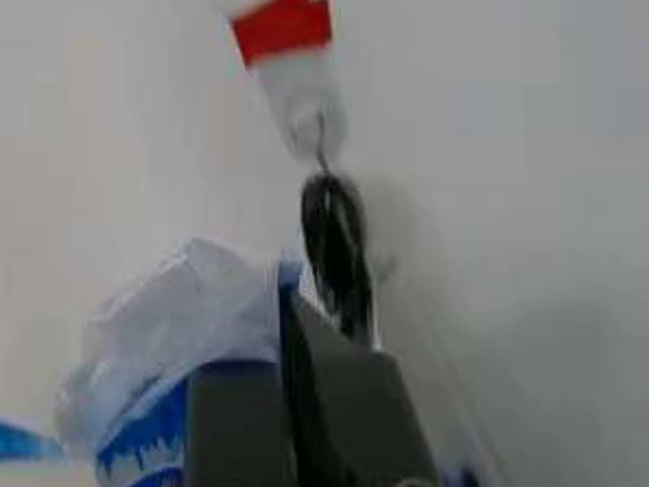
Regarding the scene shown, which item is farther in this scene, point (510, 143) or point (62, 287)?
point (62, 287)

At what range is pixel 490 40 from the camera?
0.394m

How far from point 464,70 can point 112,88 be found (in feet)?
0.737

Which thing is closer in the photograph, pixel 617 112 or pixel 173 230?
pixel 617 112

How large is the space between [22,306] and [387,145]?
32.2 cm

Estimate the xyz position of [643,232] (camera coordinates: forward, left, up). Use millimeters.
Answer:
(399, -161, 3)

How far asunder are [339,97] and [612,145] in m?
0.143

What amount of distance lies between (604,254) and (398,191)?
0.364 feet

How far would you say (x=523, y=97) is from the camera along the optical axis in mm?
397

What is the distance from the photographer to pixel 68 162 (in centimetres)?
49.8

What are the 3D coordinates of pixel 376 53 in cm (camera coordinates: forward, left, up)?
(41.3, -2.7, 7.8)

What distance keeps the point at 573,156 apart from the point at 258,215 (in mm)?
183

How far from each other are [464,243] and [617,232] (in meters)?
0.077

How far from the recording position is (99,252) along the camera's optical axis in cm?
51.4

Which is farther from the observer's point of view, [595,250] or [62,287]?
[62,287]

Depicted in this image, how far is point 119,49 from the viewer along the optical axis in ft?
1.507

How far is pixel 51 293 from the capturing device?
540 millimetres

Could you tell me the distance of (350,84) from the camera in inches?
16.61

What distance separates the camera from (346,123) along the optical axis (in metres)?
0.429

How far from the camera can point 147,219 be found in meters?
0.492

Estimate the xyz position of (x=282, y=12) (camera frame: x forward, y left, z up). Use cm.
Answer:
(42.1, 2.6, 9.9)
